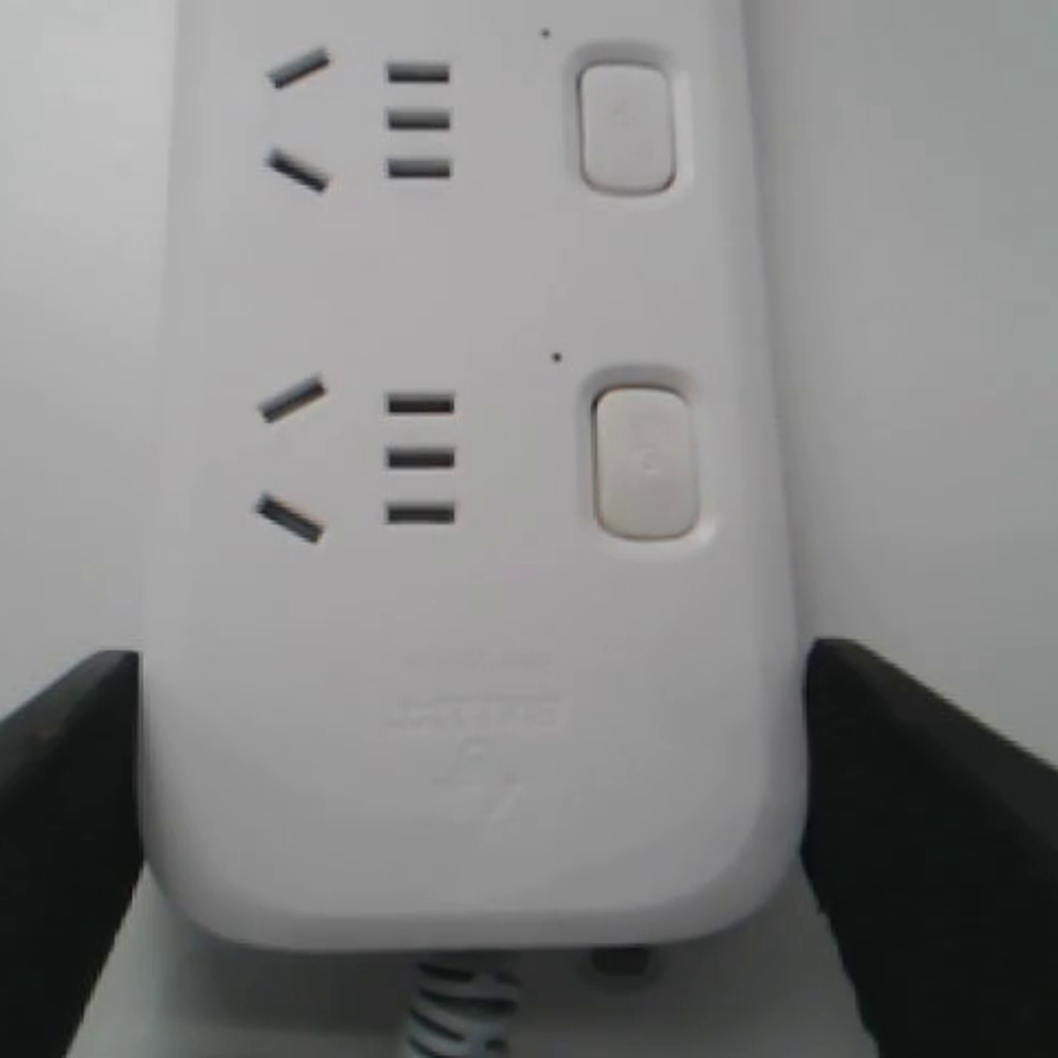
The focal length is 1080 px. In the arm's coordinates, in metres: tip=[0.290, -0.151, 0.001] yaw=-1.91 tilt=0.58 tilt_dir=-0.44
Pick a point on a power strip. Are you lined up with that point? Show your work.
Power strip: pixel (474, 662)
Going straight down, the gripper lands at: (478, 769)
Error right in the picture: about -0.002 m
Error up in the picture: about 0.011 m
Picture right, in the arm's axes = (cos(yaw), sin(yaw)) = (cos(-1.91), sin(-1.91)) = (-0.333, -0.943)
Picture up, in the arm's axes = (-sin(yaw), cos(yaw)) = (0.943, -0.333)
Move = error right * picture right + error up * picture up = -0.002 * (-0.333, -0.943) + 0.011 * (0.943, -0.333) = (0.011, -0.002) m
New position = tip + move = (0.290, -0.151) + (0.011, -0.002) = (0.301, -0.153) m
Distance to move = sqrt(0.011^2 + (-0.002)^2) = 0.011 m
Lined up (within 0.02 m)? 0.011 < 0.02, so yes
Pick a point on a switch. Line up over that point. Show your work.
Switch: pixel (646, 461)
Going straight down, the gripper lands at: (478, 769)
Error right in the picture: about 0.016 m
Error up in the picture: about 0.032 m
Picture right, in the arm's axes = (cos(yaw), sin(yaw)) = (cos(-1.91), sin(-1.91)) = (-0.333, -0.943)
Picture up, in the arm's axes = (-sin(yaw), cos(yaw)) = (0.943, -0.333)
Move = error right * picture right + error up * picture up = 0.016 * (-0.333, -0.943) + 0.032 * (0.943, -0.333) = (0.025, -0.026) m
New position = tip + move = (0.290, -0.151) + (0.025, -0.026) = (0.315, -0.177) m
Distance to move = sqrt(0.025^2 + (-0.026)^2) = 0.036 m
Lined up to begin with (within 0.02 m)? 0.036 >= 0.02, so no
